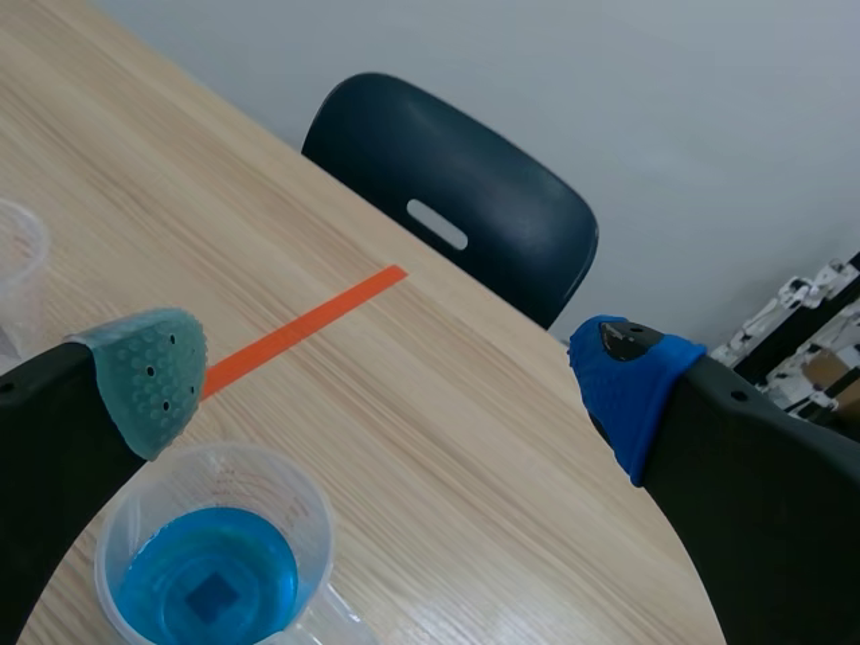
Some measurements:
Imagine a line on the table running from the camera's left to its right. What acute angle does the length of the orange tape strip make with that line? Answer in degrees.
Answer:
55
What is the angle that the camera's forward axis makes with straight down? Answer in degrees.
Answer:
50
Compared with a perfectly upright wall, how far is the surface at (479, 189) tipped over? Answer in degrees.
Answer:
27
